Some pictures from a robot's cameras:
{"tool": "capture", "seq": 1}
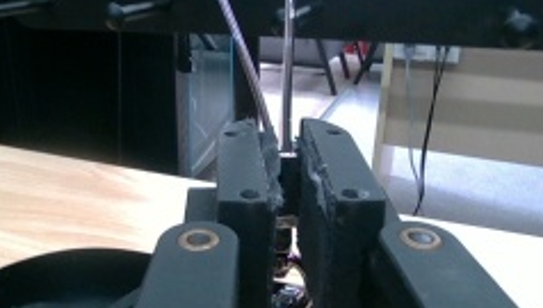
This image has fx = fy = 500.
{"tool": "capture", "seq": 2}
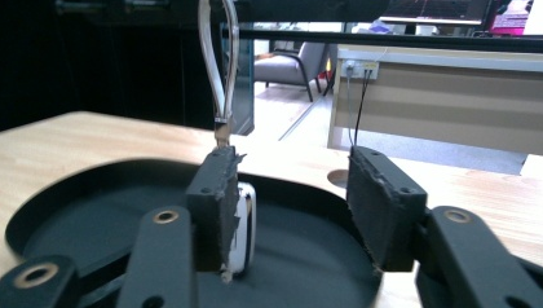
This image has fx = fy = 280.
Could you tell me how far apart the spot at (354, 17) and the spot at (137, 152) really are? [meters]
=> 0.35 metres
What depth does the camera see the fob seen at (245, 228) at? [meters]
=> Looks like 0.18 metres.
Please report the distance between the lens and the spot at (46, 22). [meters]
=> It's about 1.06 metres away.
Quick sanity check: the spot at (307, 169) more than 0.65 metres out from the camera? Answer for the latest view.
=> no
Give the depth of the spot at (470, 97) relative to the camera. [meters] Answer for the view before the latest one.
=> About 1.35 metres from the camera.
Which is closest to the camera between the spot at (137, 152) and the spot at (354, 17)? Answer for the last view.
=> I'd say the spot at (354, 17).
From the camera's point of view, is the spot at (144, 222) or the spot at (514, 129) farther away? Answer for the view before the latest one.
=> I think the spot at (514, 129).
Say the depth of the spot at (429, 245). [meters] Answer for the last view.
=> Estimated at 0.07 metres.
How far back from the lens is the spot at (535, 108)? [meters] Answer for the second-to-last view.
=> Roughly 1.31 metres from the viewpoint.
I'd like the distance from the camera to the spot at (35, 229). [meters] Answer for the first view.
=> Looks like 0.38 metres.
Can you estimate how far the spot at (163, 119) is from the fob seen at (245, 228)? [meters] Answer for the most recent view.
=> It's about 1.47 metres.
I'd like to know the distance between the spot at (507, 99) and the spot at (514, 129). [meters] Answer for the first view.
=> Roughly 0.08 metres in a straight line.
